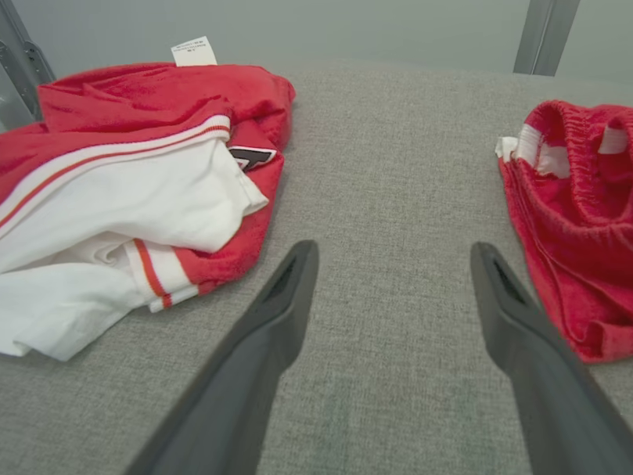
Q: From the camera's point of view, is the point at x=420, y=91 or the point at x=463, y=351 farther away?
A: The point at x=420, y=91
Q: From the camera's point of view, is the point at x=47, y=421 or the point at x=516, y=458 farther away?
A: The point at x=47, y=421
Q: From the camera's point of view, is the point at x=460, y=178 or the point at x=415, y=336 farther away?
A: The point at x=460, y=178
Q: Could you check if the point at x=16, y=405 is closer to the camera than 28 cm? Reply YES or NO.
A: YES
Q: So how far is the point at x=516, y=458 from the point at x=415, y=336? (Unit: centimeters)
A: 5.6 cm
